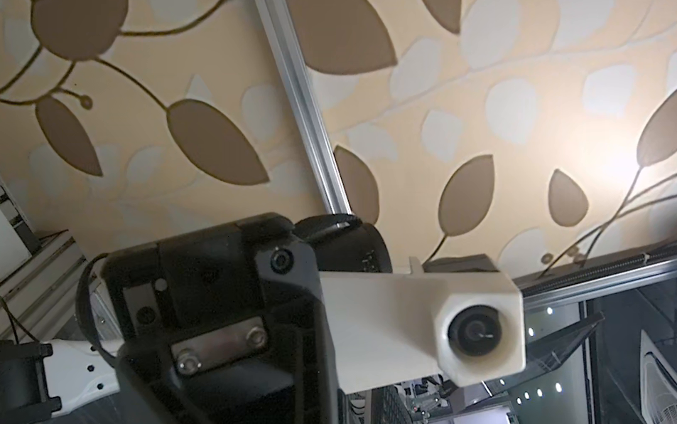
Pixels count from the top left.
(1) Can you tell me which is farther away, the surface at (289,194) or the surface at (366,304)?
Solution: surface at (289,194)
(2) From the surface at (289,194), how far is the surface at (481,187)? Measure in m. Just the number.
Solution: 0.262
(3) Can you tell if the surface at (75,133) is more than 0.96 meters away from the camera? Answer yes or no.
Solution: no
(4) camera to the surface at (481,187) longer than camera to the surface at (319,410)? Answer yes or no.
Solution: yes
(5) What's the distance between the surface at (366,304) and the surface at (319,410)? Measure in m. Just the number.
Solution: 0.081
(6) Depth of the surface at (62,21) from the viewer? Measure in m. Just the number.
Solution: 0.614
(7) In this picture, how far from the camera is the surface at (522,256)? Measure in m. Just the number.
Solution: 0.683
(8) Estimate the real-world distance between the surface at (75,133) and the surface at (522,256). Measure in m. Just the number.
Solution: 0.637
